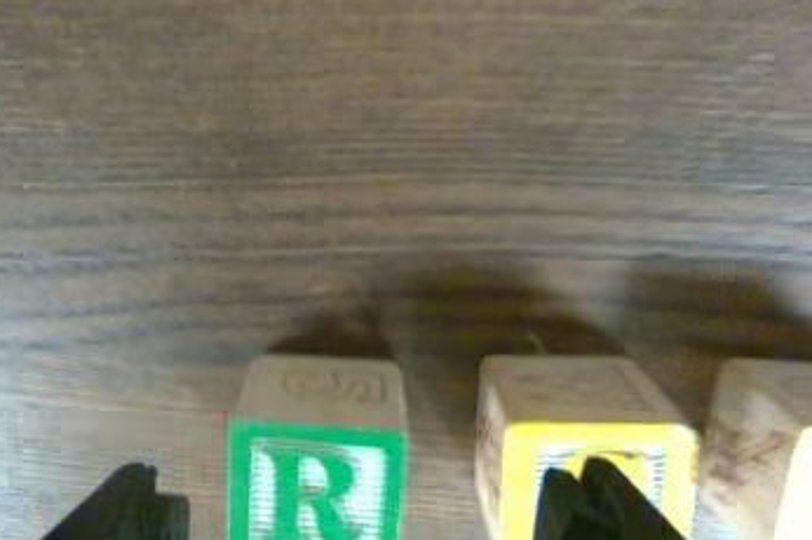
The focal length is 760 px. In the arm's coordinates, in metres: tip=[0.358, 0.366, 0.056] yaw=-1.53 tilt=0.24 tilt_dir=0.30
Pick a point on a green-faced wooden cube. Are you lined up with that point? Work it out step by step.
Green-faced wooden cube: pixel (320, 412)
Spot straight below the gripper: (331, 386)
Offset right in the picture ~ -0.002 m
Offset up in the picture ~ -0.003 m
Picture right, in the arm's axes = (cos(yaw), sin(yaw)) = (cos(-1.53), sin(-1.53)) = (0.041, -0.999)
Picture up, in the arm's axes = (-sin(yaw), cos(yaw)) = (0.999, 0.041)
Move = offset right * picture right + offset up * picture up = -0.002 * (0.041, -0.999) + (-0.003) * (0.999, 0.041) = (-0.003, 0.002) m
Goal = tip + move = (0.358, 0.366) + (-0.003, 0.002) = (0.355, 0.368) m
Length of the move = sqrt((-0.003)**2 + 0.002**2) = 0.004 m
Lined up (within 0.02 m)? 0.004 < 0.02, so yes
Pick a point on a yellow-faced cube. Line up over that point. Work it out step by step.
Yellow-faced cube: pixel (571, 407)
Spot straight below the gripper: (331, 386)
Offset right in the picture ~ 0.041 m
Offset up in the picture ~ -0.002 m
Picture right, in the arm's axes = (cos(yaw), sin(yaw)) = (cos(-1.53), sin(-1.53)) = (0.041, -0.999)
Picture up, in the arm's axes = (-sin(yaw), cos(yaw)) = (0.999, 0.041)
Move = offset right * picture right + offset up * picture up = 0.041 * (0.041, -0.999) + (-0.002) * (0.999, 0.041) = (0.000, -0.041) m
Goal = tip + move = (0.358, 0.366) + (0.000, -0.041) = (0.358, 0.325) m
Length of the move = sqrt(0.000**2 + (-0.041)**2) = 0.041 m
Lined up before moving (within 0.02 m)? 0.041 >= 0.02, so no
